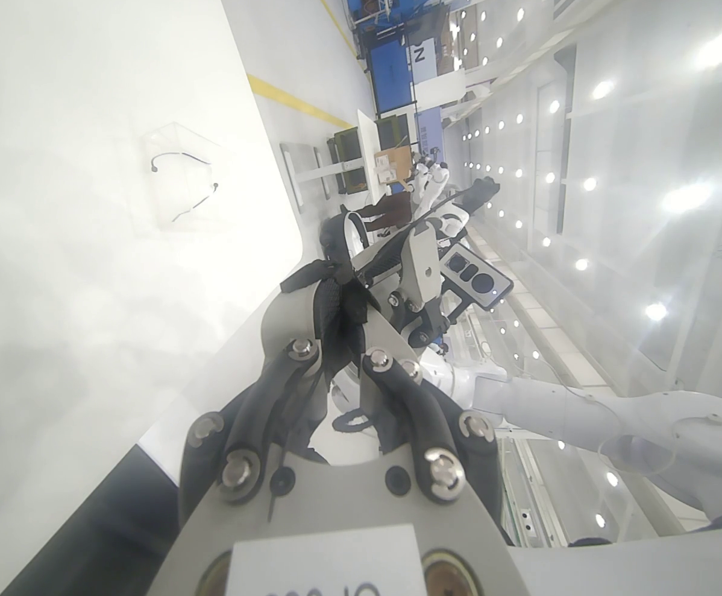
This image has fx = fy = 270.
(1) At what distance from the camera does the thin black strip near <291, 432> appear?
Solution: 0.08 metres
(2) How far away does the point at <555, 323> sit from the point where this was shot?
Solution: 5.62 metres
(3) How far into the scene is the point at <150, 285>, counting from the camera?
Solution: 0.25 metres
(4) Which is farther away in this picture, the point at <440, 449> or the point at <161, 430>?
Solution: the point at <161, 430>
(5) 0.3 metres: is the point at <60, 453> farther than that from the camera? Answer yes or no.
Solution: no
(6) Which has the larger depth value, the point at <547, 483> or the point at <134, 566>?
Solution: the point at <547, 483>
(7) how far the thin black strip near <291, 432> from the point at <150, 285>
Solution: 0.25 metres
